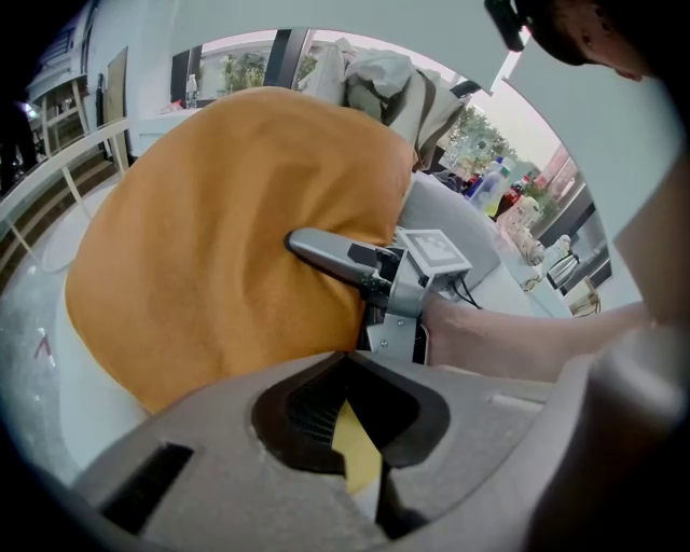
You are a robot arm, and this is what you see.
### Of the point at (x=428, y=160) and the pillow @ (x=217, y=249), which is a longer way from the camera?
the point at (x=428, y=160)

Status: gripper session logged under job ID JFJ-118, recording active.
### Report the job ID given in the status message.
Job ID JFJ-118

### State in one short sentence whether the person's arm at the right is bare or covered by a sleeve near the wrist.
The arm is bare near the wrist.

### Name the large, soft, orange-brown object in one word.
Cushion

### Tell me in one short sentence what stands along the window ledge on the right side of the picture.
A group of bottles and other small items stands there.

